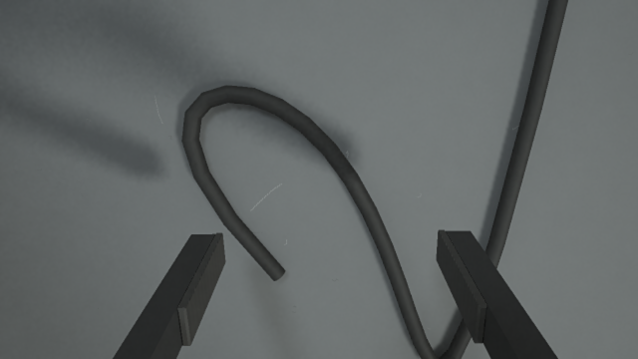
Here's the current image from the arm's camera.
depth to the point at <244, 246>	0.176 m
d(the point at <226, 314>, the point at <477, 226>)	0.108 m
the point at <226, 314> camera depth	0.189 m
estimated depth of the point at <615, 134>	0.176 m
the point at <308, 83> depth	0.168 m
